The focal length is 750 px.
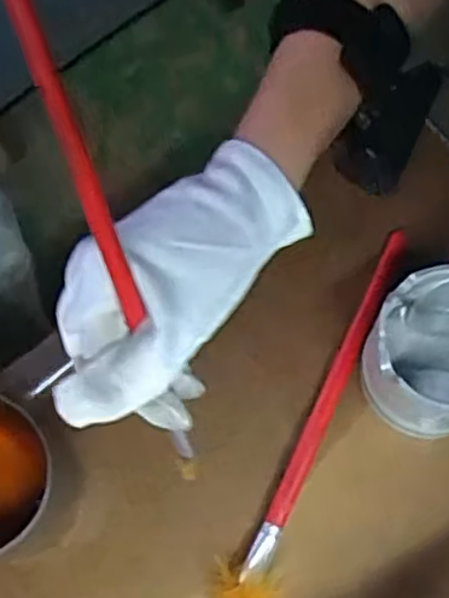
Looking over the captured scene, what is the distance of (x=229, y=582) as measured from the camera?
1.473ft

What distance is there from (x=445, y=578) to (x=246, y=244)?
27.6cm

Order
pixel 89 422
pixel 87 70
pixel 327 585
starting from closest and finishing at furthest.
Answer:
pixel 89 422 < pixel 327 585 < pixel 87 70

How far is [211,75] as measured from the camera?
6.044 feet

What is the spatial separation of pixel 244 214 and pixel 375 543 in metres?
0.252

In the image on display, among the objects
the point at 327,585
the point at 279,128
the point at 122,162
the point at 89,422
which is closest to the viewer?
the point at 89,422

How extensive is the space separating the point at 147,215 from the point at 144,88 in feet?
4.821

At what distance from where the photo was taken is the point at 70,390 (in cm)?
31.8

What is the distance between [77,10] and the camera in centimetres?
150.7

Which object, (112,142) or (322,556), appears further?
(112,142)

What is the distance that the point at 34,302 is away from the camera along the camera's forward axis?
4.924 ft

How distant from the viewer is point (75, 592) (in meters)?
0.469

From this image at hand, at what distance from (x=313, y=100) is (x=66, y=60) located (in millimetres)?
1313

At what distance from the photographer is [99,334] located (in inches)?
12.77

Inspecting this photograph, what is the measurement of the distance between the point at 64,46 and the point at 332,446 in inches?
49.96

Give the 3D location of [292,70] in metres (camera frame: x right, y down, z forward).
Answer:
(0.033, -0.105, 0.376)

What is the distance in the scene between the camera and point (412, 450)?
491 mm

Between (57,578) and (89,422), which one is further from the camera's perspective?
(57,578)

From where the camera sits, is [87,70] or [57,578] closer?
[57,578]

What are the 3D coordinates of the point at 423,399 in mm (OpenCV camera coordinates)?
(116, 59, 432)

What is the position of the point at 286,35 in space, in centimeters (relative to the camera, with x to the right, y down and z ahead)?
(3.0, -12.4, 38.7)

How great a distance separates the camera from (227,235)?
33.8 centimetres

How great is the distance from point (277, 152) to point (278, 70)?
0.037 metres
